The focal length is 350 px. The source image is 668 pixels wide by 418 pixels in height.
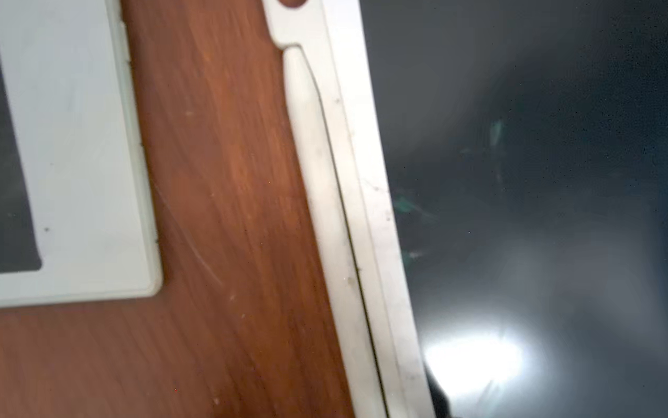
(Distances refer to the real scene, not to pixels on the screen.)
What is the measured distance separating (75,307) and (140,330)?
0.70 inches

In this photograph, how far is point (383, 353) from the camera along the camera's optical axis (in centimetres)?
9.5

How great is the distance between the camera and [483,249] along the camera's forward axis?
9.5cm

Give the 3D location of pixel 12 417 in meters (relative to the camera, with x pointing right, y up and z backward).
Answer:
(-0.088, -0.053, -0.092)

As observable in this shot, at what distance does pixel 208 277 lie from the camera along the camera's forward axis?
0.093 meters

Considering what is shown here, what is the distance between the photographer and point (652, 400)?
0.100m

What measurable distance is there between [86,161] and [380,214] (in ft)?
0.245

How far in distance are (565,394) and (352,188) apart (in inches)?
3.26

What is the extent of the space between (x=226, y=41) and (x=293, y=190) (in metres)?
0.038

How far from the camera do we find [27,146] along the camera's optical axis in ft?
0.286

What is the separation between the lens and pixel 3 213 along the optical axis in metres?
0.087

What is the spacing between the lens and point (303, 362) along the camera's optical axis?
3.75 inches

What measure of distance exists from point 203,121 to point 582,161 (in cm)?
10.0

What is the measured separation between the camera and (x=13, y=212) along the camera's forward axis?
0.287 feet

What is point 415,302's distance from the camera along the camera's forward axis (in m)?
0.095

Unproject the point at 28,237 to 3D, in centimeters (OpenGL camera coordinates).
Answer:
(-7.7, -0.7, -8.8)

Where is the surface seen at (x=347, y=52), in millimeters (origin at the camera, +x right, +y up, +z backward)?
(3, 36, -91)

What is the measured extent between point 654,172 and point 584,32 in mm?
40
